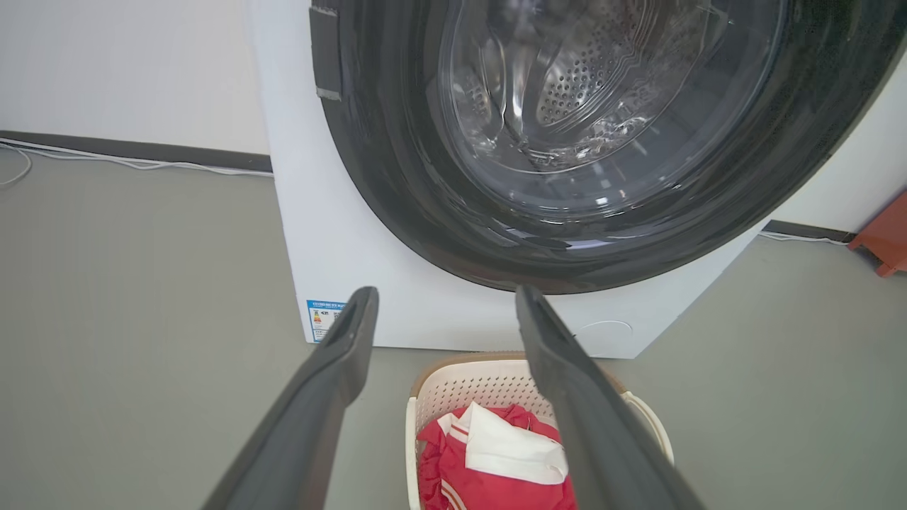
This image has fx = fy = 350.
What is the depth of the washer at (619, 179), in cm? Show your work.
Physical size ≈ 53.9 cm
Endpoints: (275, 179), (808, 179)
Size in pixels = 808 - 275 = 533 px
Depth = focal length * physical size / size in pixels = 350 * 53.9 / 533 = 35.4 cm
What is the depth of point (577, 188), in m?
0.40
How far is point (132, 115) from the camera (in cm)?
75.0
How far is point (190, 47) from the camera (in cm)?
67.9
